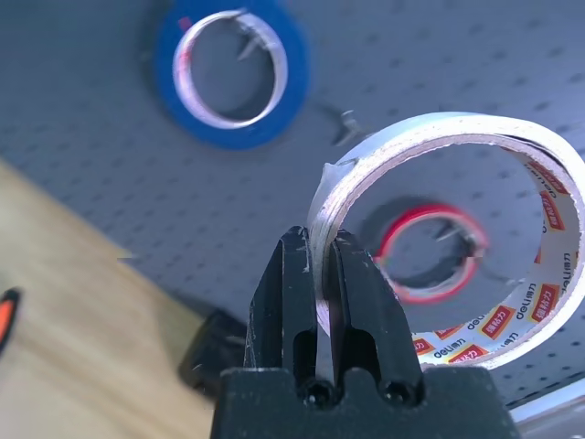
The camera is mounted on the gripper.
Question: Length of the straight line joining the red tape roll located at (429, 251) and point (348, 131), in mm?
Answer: 130

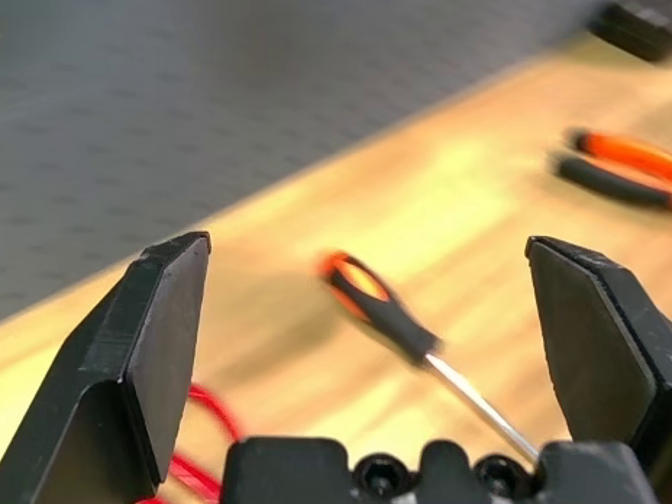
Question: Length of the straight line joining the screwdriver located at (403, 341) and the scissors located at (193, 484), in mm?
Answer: 127

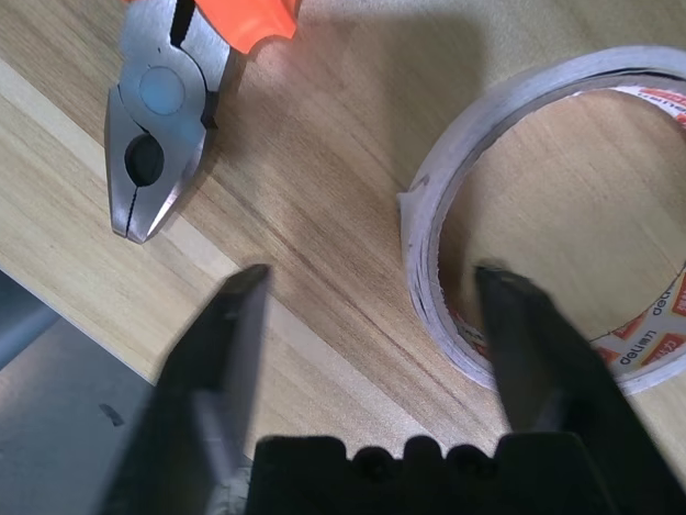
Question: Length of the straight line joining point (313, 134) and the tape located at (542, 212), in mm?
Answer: 62

